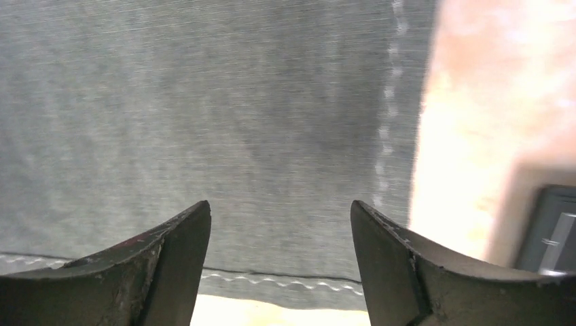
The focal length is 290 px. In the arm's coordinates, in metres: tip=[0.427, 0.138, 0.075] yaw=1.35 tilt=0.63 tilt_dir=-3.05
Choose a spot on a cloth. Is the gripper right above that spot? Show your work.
Cloth: pixel (236, 103)
Spot straight below the gripper: (298, 174)
Offset right in the image ~ -0.041 m
Offset up in the image ~ 0.047 m
Image right, in the arm's axes = (cos(yaw), sin(yaw)) = (cos(1.35), sin(1.35)) = (0.219, 0.976)
Image up, in the arm's axes = (-sin(yaw), cos(yaw)) = (-0.976, 0.219)
Move = offset right * image right + offset up * image up = -0.041 * (0.219, 0.976) + 0.047 * (-0.976, 0.219) = (-0.055, -0.030) m
Goal = tip + move = (0.427, 0.138) + (-0.055, -0.030) = (0.372, 0.108) m
Distance to move = sqrt((-0.055)**2 + (-0.030)**2) = 0.063 m
Lined up (within 0.02 m)? 0.063 >= 0.02, so no
